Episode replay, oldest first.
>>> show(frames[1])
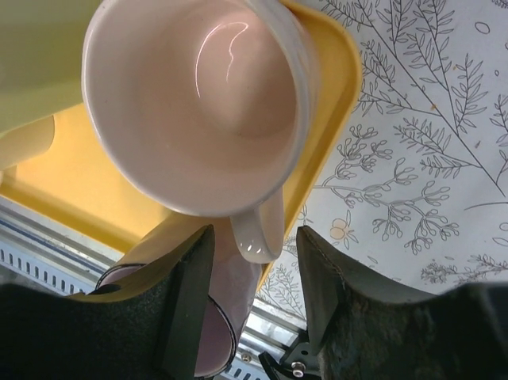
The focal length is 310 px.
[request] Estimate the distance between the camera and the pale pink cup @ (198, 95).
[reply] 18.8 centimetres
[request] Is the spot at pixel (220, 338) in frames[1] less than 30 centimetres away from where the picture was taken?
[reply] Yes
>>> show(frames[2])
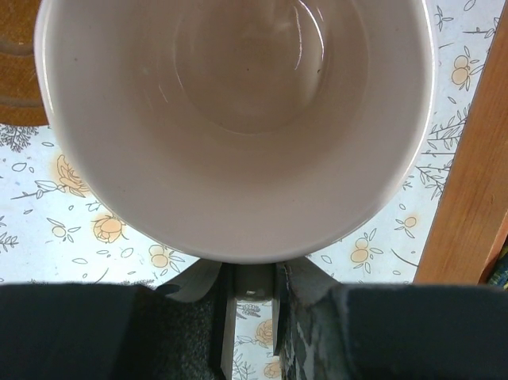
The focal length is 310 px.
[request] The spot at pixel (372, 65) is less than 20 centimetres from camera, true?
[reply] Yes
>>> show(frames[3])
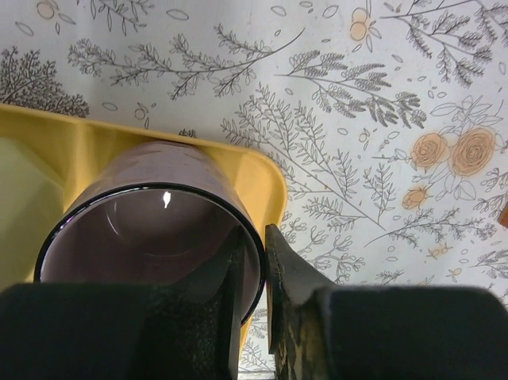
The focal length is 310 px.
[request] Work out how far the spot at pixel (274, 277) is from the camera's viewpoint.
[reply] 8.6 centimetres
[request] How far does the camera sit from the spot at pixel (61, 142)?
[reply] 17.6 centimetres
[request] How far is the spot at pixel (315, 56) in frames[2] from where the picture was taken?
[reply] 13.4 centimetres
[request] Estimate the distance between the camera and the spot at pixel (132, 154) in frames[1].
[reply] 13.3 centimetres
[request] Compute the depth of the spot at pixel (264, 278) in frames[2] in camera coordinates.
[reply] 11.0 centimetres
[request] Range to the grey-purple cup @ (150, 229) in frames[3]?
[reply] 18.7 centimetres
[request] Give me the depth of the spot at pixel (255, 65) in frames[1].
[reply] 17.8 centimetres
